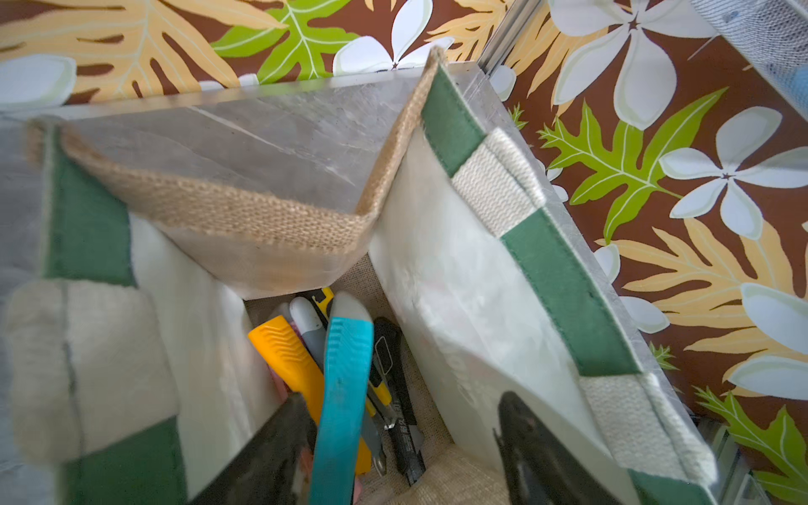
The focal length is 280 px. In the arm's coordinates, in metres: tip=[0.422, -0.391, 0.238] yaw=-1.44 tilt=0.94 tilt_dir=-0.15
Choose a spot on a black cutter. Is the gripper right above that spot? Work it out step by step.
Black cutter: pixel (402, 420)
Where the gripper would land: (327, 394)
Error right in the image: about 0.075 m
Error up in the image: about -0.023 m
Image right, in the arm's axes = (cos(yaw), sin(yaw)) = (cos(-1.44), sin(-1.44)) = (0.130, -0.991)
Image up, in the arm's axes = (-sin(yaw), cos(yaw)) = (0.991, 0.130)
Move = error right * image right + error up * image up = 0.075 * (0.130, -0.991) + (-0.023) * (0.991, 0.130) = (-0.013, -0.077) m
Goal = tip + move = (0.422, -0.391) + (-0.013, -0.077) = (0.409, -0.468) m
Distance to move = sqrt((-0.013)^2 + (-0.077)^2) = 0.078 m
Lined up (within 0.02 m)? 0.078 >= 0.02, so no
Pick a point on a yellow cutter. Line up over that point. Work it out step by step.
Yellow cutter: pixel (284, 349)
Where the gripper would land: (327, 394)
Error right in the image: about -0.043 m
Error up in the image: about 0.033 m
Image right, in the arm's axes = (cos(yaw), sin(yaw)) = (cos(-1.44), sin(-1.44)) = (0.130, -0.991)
Image up, in the arm's axes = (-sin(yaw), cos(yaw)) = (0.991, 0.130)
Move = error right * image right + error up * image up = -0.043 * (0.130, -0.991) + 0.033 * (0.991, 0.130) = (0.027, 0.047) m
Goal = tip + move = (0.422, -0.391) + (0.027, 0.047) = (0.449, -0.344) m
Distance to move = sqrt(0.027^2 + 0.047^2) = 0.054 m
Lined up to begin with (within 0.02 m)? 0.054 >= 0.02, so no
